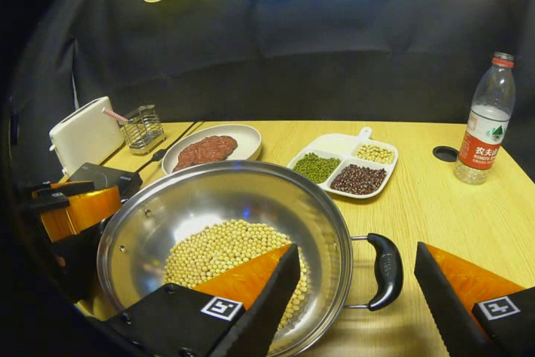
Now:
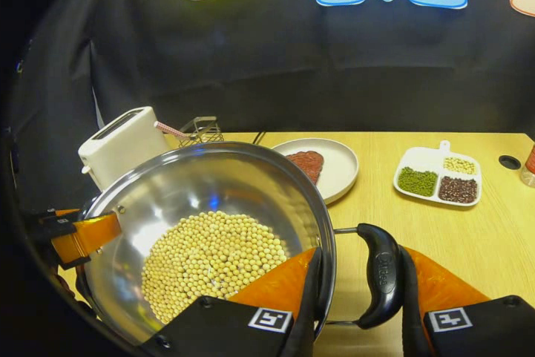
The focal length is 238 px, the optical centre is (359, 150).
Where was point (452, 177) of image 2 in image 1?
[359, 166]
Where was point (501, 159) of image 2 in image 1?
[436, 150]
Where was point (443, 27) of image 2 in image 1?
[375, 10]
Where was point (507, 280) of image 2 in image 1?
hidden
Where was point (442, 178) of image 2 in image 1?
[346, 166]
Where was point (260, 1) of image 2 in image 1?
out of view
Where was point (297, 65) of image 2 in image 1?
[230, 56]
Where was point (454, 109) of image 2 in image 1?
[389, 96]
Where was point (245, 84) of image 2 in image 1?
[188, 76]
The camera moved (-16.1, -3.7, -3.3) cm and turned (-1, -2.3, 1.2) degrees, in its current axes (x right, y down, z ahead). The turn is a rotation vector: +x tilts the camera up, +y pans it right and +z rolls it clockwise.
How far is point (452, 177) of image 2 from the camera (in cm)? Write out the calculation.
Match in image 1: (359, 166)
Lens distortion: too large to triangulate
Depth ≈ 42.7 cm
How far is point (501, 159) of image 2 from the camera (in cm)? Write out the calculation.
Match in image 1: (436, 150)
Lens distortion: too large to triangulate
Depth ≈ 49.3 cm
